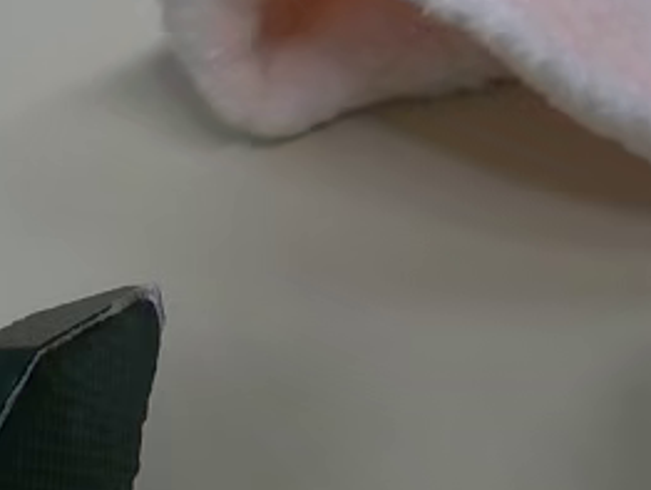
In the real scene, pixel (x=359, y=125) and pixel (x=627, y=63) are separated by 5 cm, point to point.
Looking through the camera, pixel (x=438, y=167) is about 16 cm away.
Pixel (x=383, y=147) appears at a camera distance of 16 cm.
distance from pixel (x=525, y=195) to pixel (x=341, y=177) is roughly 3 cm
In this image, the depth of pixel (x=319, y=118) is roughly 17 cm.
